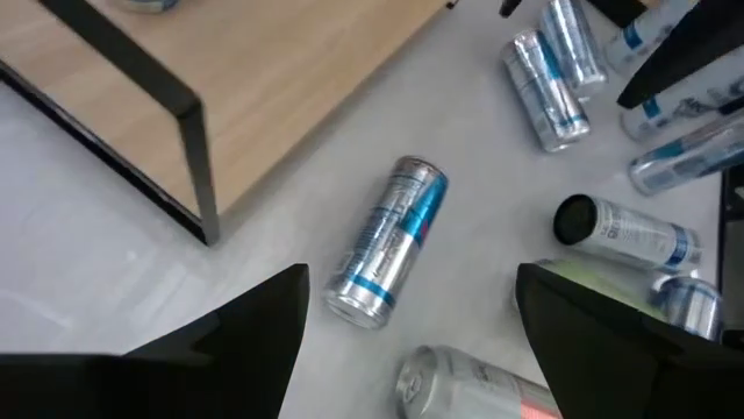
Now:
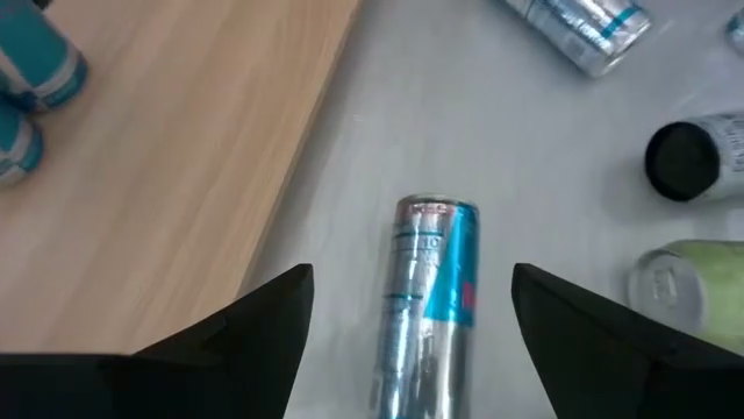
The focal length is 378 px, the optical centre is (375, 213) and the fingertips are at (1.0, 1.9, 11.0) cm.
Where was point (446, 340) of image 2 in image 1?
[405, 244]
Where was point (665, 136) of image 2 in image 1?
[573, 201]
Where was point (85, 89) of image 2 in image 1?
out of view
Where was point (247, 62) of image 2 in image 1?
[337, 22]
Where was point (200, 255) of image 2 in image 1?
[266, 121]
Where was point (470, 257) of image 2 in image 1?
[435, 206]
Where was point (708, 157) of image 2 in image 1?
[590, 221]
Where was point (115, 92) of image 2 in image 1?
out of view
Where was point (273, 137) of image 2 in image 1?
[339, 77]
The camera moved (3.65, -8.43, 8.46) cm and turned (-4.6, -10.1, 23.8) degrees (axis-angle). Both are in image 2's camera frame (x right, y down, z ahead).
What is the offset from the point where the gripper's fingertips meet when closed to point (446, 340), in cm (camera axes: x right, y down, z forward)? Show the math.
Match in image 1: (405, 244)
Lens distortion: small
Corrected for the turn = (405, 244) rotated by (4.6, 10.1, -23.8) degrees = (476, 186)
Shift in y = 186 − 340 = -154 px
Pixels from centre = 186 − 213 = -27 px
Depth = (focal length × move down − pixels from centre × move ahead) ÷ shift = (378 × (-8.43) − (-27) × 8.46) ÷ (-154) = (-3186.54 − (-228.42)) ÷ (-154) = -2958.12 ÷ (-154) = 19.2 cm
Right of the camera = (x − centre x) × depth ÷ focal length = (446 − 375) × 19.2 ÷ 378 = 3.6 cm
Down from the camera = (y − centre y) × depth ÷ focal length = (340 − 213) × 19.2 ÷ 378 = 6.5 cm
From the fingertips = (right, down, depth) − fingertips = (3.6, 6.5, 19.2) − (1.0, 1.9, 11.0) = (2.6, 4.6, 8.2) cm
If I closed now, would that point be between the fingertips? no
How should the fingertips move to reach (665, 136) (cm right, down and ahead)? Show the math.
Match in image 1: (573, 201)
Lens distortion: small
Corrected for the turn = (573, 201) rotated by (4.6, 10.1, -23.8) degrees = (637, 64)
Shift in y = 64 − 136 = -72 px
Pixels from centre = 64 − 213 = -149 px
Depth = (focal length × move down − pixels from centre × move ahead) ÷ shift = (378 × (-8.43) − (-149) × 8.46) ÷ (-72) = (-3186.54 − (-1260.54)) ÷ (-72) = -1926 ÷ (-72) = 26.8 cm
Right of the camera ≈ 20.9 cm
Down from the camera ≈ -5.5 cm
From the fingertips = (right, down, depth) − fingertips = (20.9, -5.5, 26.8) − (1.0, 1.9, 11.0) = (19.9, -7.4, 15.8) cm
If I closed now, would that point be between the fingertips? no
